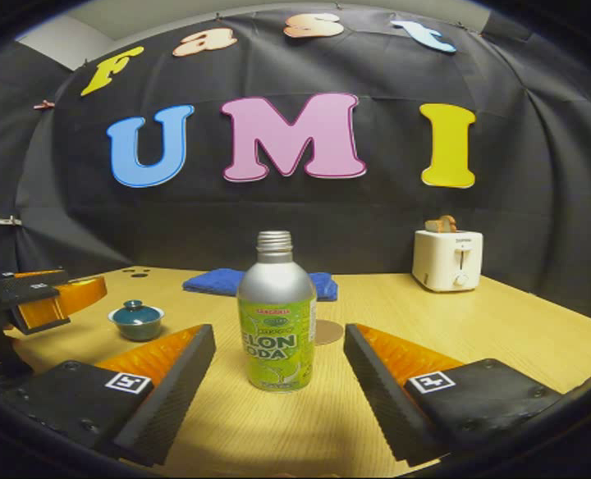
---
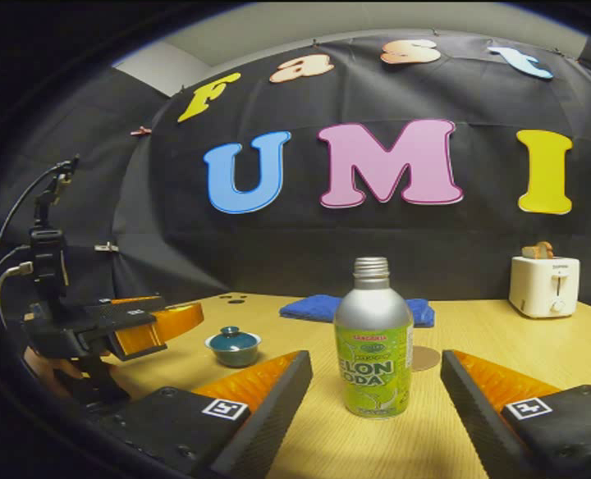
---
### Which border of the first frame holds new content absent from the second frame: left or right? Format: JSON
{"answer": "right"}

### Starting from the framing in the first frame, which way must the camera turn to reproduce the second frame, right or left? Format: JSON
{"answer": "left"}

